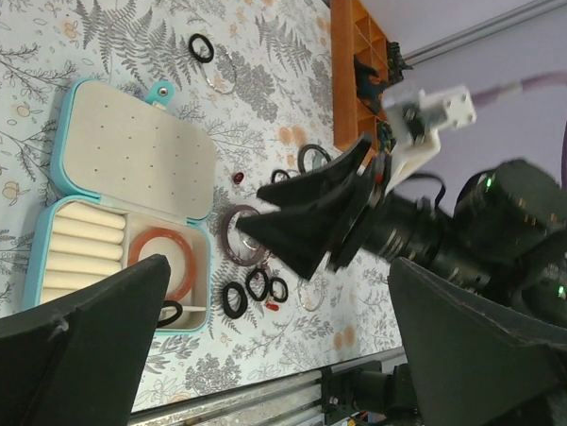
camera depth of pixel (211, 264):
426 mm
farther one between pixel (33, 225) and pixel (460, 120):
pixel (33, 225)
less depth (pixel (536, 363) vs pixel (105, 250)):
pixel (536, 363)
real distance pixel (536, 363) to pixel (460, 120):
205 mm
